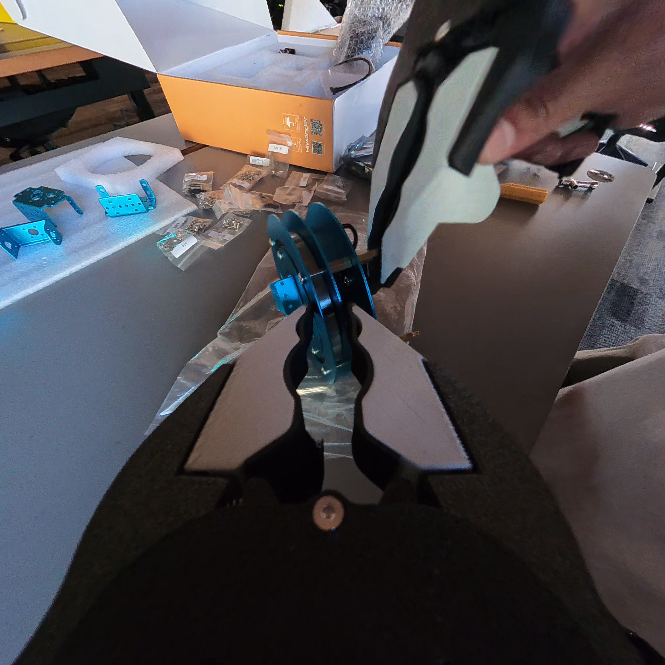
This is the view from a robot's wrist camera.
**Question:** Does pixel (358, 202) lie farther from the camera than pixel (78, 424)? Answer in JSON.
**Answer:** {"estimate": true}

**Question:** From the camera's point of view, is pixel (30, 387) or pixel (296, 375) farther away? Answer in JSON.
**Answer:** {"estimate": "pixel (30, 387)"}

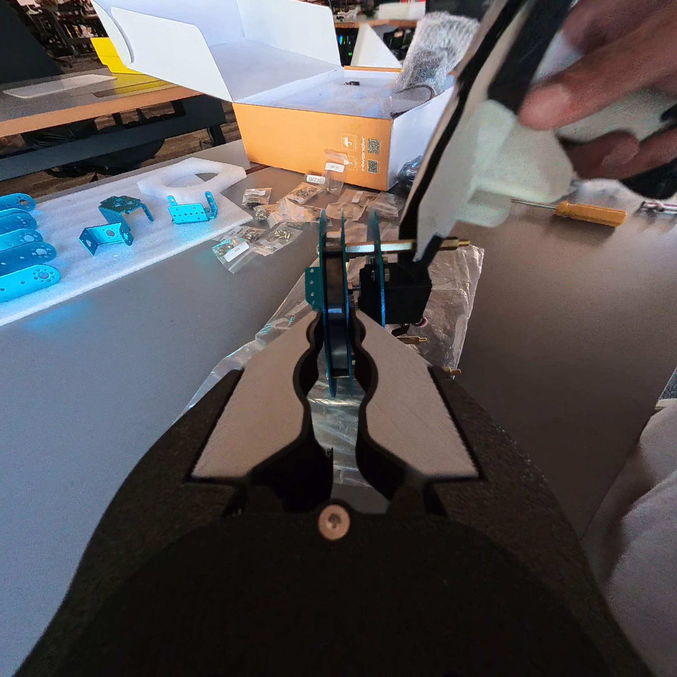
**Question:** Does pixel (89, 65) lie farther from the camera than pixel (24, 546)? Answer in JSON.
**Answer:** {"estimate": true}

**Question:** From the camera's point of view, is pixel (30, 364) or pixel (675, 625) farther away? Answer in JSON.
**Answer:** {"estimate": "pixel (30, 364)"}

